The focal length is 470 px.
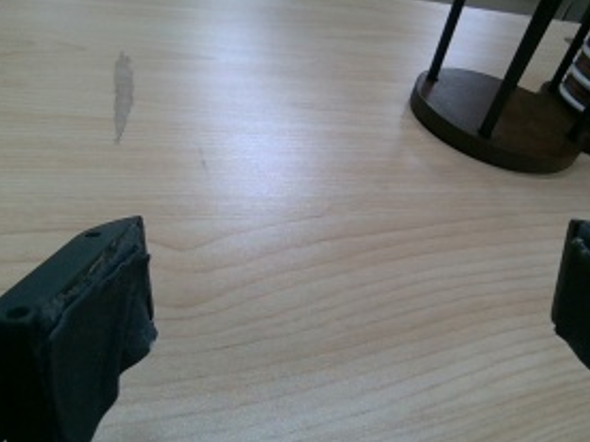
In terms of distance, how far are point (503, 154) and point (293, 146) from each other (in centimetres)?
11.6

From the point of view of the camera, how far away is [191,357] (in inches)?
5.31

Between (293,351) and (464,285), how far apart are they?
7.8 cm

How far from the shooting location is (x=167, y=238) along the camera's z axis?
0.168 meters

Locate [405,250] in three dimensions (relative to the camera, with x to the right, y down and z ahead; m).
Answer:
(0.045, 0.012, 0.188)

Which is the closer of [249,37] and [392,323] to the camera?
[392,323]

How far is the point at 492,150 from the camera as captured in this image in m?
0.251

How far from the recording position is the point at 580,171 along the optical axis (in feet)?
0.889

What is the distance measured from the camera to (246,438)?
12.0 cm

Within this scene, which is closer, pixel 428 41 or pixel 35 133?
pixel 35 133

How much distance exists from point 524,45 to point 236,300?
18.2 centimetres

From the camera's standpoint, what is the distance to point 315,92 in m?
0.280

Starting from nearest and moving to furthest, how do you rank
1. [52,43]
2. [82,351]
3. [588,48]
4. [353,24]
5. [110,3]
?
[82,351] < [52,43] < [588,48] < [110,3] < [353,24]

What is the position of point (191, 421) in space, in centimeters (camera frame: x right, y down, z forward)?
(-2.7, 5.3, 12.1)

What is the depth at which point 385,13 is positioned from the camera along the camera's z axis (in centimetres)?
43.6

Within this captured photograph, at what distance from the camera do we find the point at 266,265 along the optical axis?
16.7 centimetres

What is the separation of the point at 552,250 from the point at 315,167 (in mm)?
115

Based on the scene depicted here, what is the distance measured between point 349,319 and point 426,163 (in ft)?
0.394

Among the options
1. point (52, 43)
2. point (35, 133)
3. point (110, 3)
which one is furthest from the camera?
point (110, 3)

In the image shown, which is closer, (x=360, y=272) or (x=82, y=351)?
(x=82, y=351)

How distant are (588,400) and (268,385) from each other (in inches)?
4.22

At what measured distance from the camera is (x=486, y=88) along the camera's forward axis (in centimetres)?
30.7

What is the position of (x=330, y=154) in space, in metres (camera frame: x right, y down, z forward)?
(0.018, -0.033, 0.232)
